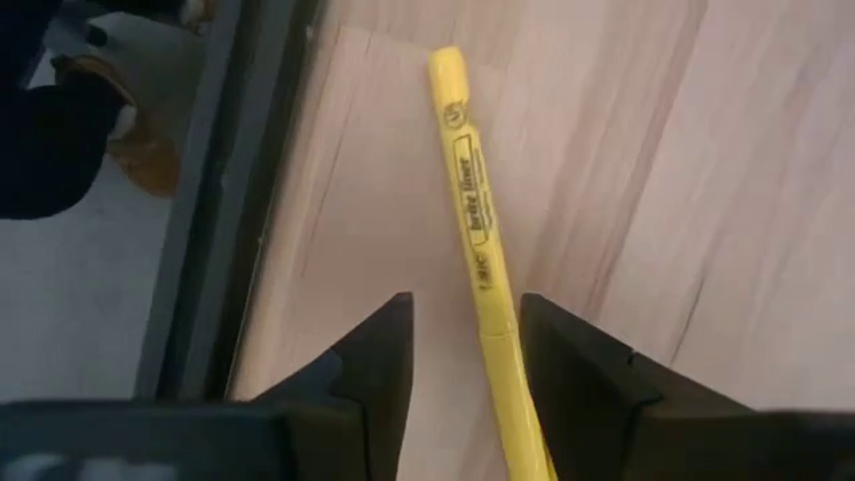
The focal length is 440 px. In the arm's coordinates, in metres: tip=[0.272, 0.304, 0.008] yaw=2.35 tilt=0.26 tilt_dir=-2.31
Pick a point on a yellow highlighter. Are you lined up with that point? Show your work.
Yellow highlighter: pixel (480, 254)
Where the gripper would land: (466, 307)
Gap right in the picture ≈ 0.003 m
Gap up in the picture ≈ 0.015 m
Picture right, in the arm's axes = (cos(yaw), sin(yaw)) = (cos(2.35), sin(2.35)) = (-0.703, 0.711)
Picture up, in the arm's axes = (-sin(yaw), cos(yaw)) = (-0.711, -0.703)
Move = gap right * picture right + gap up * picture up = 0.003 * (-0.703, 0.711) + 0.015 * (-0.711, -0.703) = (-0.013, -0.008) m
New position = tip + move = (0.272, 0.304) + (-0.013, -0.008) = (0.259, 0.296) m
Distance to move = sqrt((-0.013)^2 + (-0.008)^2) = 0.015 m
Lined up (within 0.02 m)? 0.015 < 0.02, so yes
